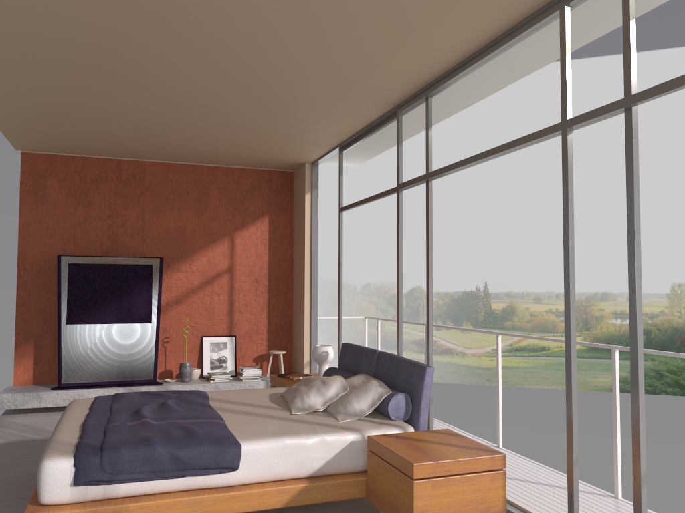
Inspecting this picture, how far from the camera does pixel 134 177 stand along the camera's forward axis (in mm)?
7777

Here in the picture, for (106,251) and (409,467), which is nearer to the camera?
(409,467)

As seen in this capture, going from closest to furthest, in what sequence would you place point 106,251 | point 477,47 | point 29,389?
point 477,47 → point 29,389 → point 106,251

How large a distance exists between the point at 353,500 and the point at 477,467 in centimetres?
126

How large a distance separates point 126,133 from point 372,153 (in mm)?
2904

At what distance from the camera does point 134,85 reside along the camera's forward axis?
496 centimetres

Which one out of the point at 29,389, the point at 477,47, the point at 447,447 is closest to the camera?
the point at 447,447

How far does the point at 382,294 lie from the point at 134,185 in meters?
18.0

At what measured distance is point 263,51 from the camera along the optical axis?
4.25 m

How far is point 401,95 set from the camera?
17.1 feet

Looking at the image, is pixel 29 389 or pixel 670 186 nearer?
pixel 29 389

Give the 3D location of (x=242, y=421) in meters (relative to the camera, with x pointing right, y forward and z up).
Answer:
(-0.67, 3.99, -1.11)

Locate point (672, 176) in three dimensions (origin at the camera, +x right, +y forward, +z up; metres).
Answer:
(12.02, 21.60, 2.91)

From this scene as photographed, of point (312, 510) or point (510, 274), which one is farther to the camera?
point (510, 274)

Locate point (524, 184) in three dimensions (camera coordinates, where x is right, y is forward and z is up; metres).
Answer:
(7.15, 23.34, 2.86)

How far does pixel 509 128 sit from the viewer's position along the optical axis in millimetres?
23651

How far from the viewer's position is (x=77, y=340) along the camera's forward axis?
703cm

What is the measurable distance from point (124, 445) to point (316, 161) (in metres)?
5.16

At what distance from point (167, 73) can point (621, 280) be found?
21028 millimetres

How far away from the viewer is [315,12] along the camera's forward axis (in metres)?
3.64

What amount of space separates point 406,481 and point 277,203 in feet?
19.0

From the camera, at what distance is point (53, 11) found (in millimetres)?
3645

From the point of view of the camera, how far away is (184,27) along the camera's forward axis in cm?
386
